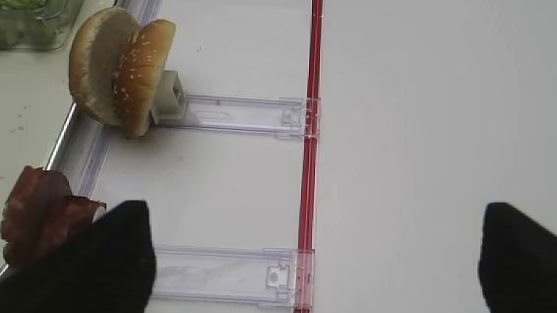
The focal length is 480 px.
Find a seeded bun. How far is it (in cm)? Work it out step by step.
Pixel: (143, 62)
Edges: (124, 128), (154, 20)
Apparent span = sqrt((154 - 124)^2 + (128 - 20)^2) = 112 px
Actual span: about 8.2 cm
Distance from the camera = focal length * actual span / apparent span = 480 * 8.2 / 112 = 35.1 cm
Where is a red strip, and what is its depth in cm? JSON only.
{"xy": [307, 207], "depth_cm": 36.3}
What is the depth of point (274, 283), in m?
0.329
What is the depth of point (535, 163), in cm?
39.9
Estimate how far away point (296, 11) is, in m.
0.488
